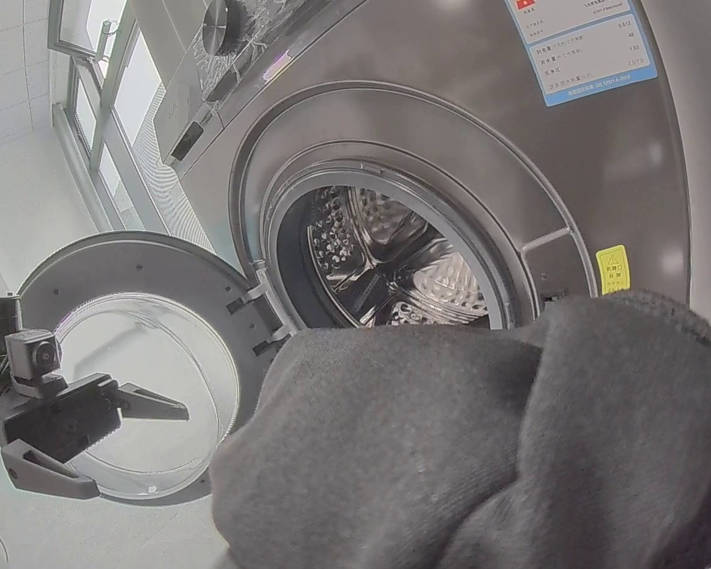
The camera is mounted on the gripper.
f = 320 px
camera-to-point at column 475, row 244 distance	24 centimetres
lens-to-point at column 262, row 341 distance	47 centimetres
the point at column 87, row 153 distance to camera	270 centimetres
the point at column 293, row 309 camera depth	46 centimetres
point-to-point distance the point at column 95, row 392–the point at column 293, row 309	29 centimetres
viewer distance to the point at column 131, row 307	38 centimetres
